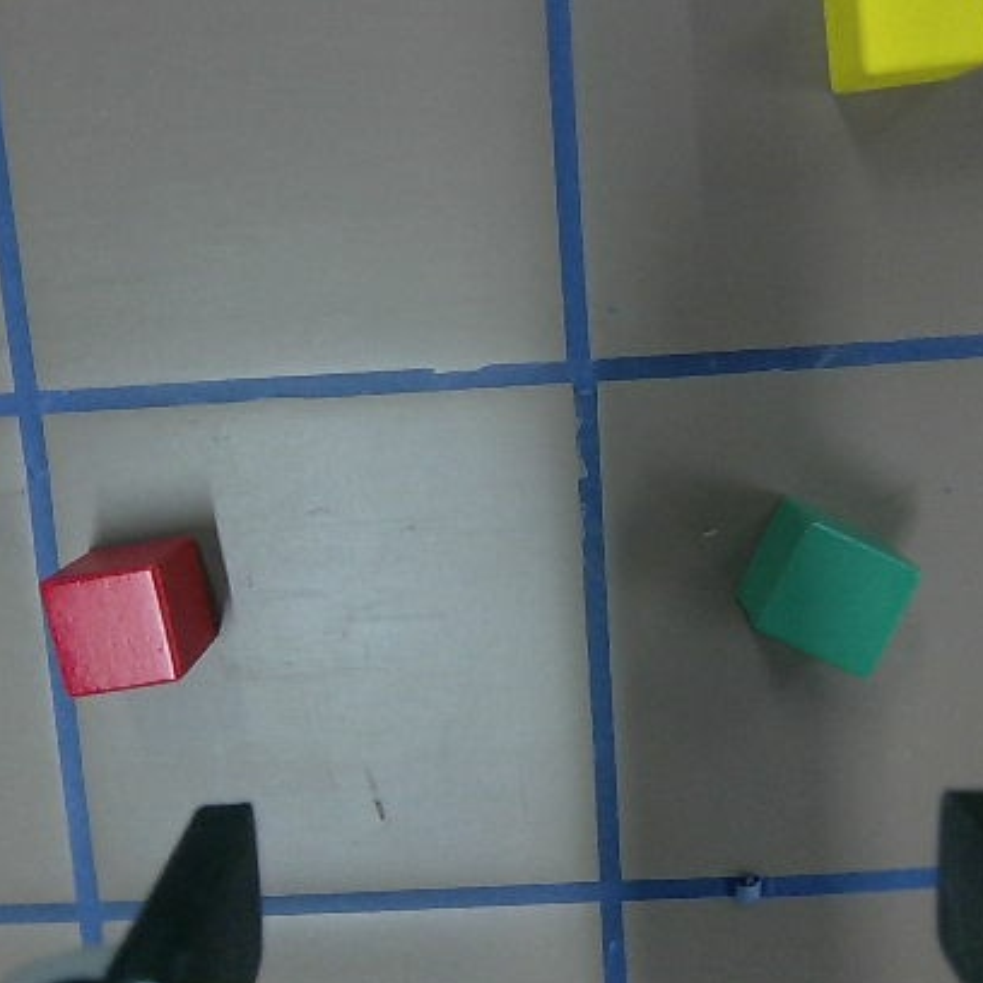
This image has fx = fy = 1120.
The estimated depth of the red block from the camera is forty-four centimetres.
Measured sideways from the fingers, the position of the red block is sixteen centimetres left.
